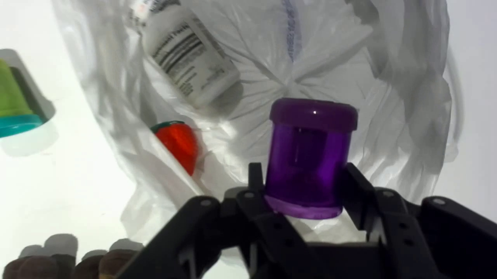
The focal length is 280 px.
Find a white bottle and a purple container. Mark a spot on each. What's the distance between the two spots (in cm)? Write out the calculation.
White bottle: pixel (192, 62), depth ≈ 19.7 cm
Purple container: pixel (308, 155), depth ≈ 14.0 cm
Gap in the image plane ≈ 9.2 cm
Depth gap = 19.7 - 14.0 = 5.7 cm
Total distance = √(gap in the image plane² + depth gap²) = √(9.2² + 5.7²) = 10.8 cm
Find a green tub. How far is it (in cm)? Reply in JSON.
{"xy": [13, 93], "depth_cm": 21.1}
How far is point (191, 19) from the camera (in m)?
0.19
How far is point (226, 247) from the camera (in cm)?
11.9
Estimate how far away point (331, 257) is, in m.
0.09
